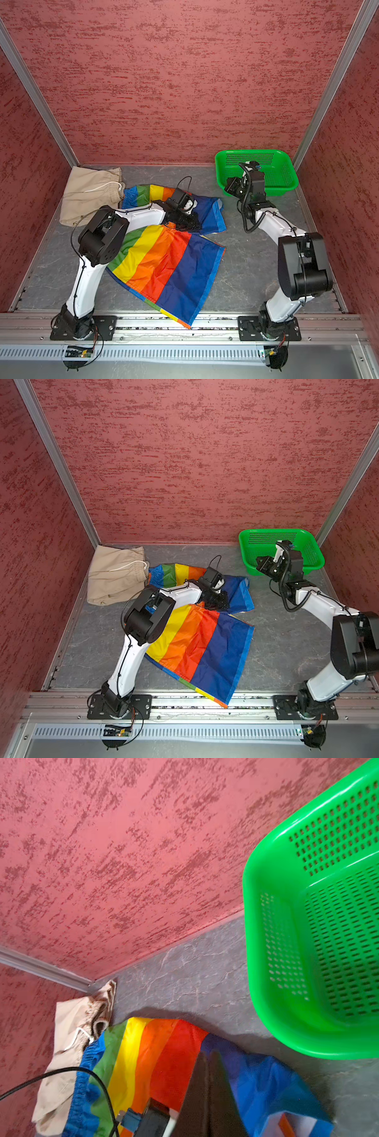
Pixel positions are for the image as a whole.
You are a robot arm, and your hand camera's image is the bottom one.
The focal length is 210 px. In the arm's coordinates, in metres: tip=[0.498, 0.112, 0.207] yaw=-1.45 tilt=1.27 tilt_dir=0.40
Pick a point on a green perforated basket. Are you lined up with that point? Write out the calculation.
Green perforated basket: pixel (332, 1046)
Going straight down, the gripper lands at: (333, 1098)
Error right in the image ≈ 0.035 m
Error up in the image ≈ 0.019 m
Image right, in the arm's axes = (cos(yaw), sin(yaw)) = (cos(-1.45), sin(-1.45)) = (0.121, -0.993)
Image up, in the arm's axes = (-sin(yaw), cos(yaw)) = (0.993, 0.121)
Move = error right × image right + error up × image up = 0.035 × (0.121, -0.993) + 0.019 × (0.993, 0.121) = (0.023, -0.032) m
Goal = tip + move = (0.498, 0.112) + (0.023, -0.032) = (0.521, 0.080) m
Distance to move = √(0.023² + (-0.032)²) = 0.039 m
Lined up (within 0.02 m)? 0.039 ≥ 0.02, so no
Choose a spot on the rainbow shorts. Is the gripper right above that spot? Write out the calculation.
Rainbow shorts: pixel (156, 1053)
Going straight down, the gripper lands at: (333, 1098)
Error right in the image ≈ -0.225 m
Error up in the image ≈ 0.066 m
Image right, in the arm's axes = (cos(yaw), sin(yaw)) = (cos(-1.45), sin(-1.45)) = (0.121, -0.993)
Image up, in the arm's axes = (-sin(yaw), cos(yaw)) = (0.993, 0.121)
Move = error right × image right + error up × image up = -0.225 × (0.121, -0.993) + 0.066 × (0.993, 0.121) = (0.038, 0.231) m
Goal = tip + move = (0.498, 0.112) + (0.038, 0.231) = (0.536, 0.343) m
Distance to move = √(0.038² + 0.231²) = 0.234 m
Lined up (within 0.02 m)? 0.234 ≥ 0.02, so no
